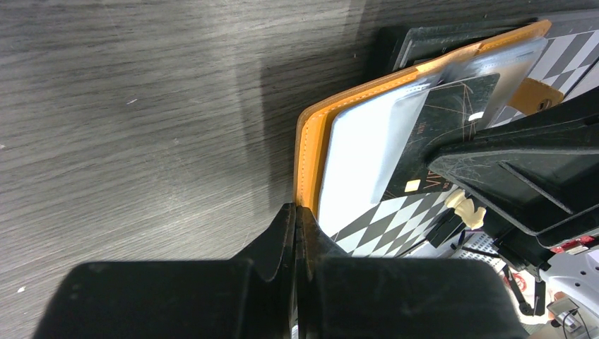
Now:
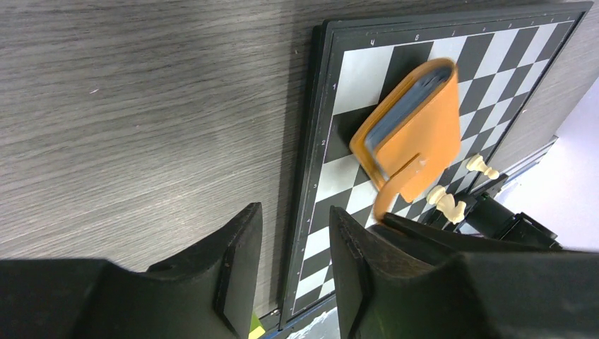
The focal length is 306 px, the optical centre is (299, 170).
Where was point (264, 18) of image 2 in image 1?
[330, 16]
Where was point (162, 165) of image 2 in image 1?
[196, 179]
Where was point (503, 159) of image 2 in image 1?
hidden
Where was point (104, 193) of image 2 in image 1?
[131, 211]
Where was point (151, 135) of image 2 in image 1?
[189, 149]
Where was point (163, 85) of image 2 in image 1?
[210, 93]
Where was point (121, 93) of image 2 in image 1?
[161, 103]
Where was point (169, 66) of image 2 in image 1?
[220, 72]
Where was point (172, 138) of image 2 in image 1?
[211, 151]
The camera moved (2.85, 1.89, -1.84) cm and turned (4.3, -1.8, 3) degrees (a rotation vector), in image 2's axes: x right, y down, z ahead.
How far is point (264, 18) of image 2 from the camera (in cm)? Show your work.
In image 1: (330, 16)
Lens distortion: small
With the camera's turn undone = (330, 16) rotated by (-4.3, 1.8, -3) degrees = (331, 42)
Shift in x = 331 - 264 = 67 px
Pixels from centre = 331 - 299 = 32 px
Depth = (focal length * move right - pixels from centre * move ahead) / shift = (306 * 2.85 - 32 * (-1.84)) / 67 = (872.1 - (-58.88)) / 67 = 930.98 / 67 = 13.9 cm
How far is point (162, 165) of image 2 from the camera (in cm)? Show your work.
In image 1: (196, 179)
Lens distortion: small
With the camera's turn undone = (196, 179) rotated by (-4.3, 1.8, -3) degrees = (207, 207)
Shift in x = 207 - 162 = 45 px
Pixels from centre = 207 - 299 = -92 px
Depth = (focal length * move right - pixels from centre * move ahead) / shift = (306 * 2.85 - (-92) * (-1.84)) / 45 = (872.1 - 169.28) / 45 = 702.82 / 45 = 15.6 cm
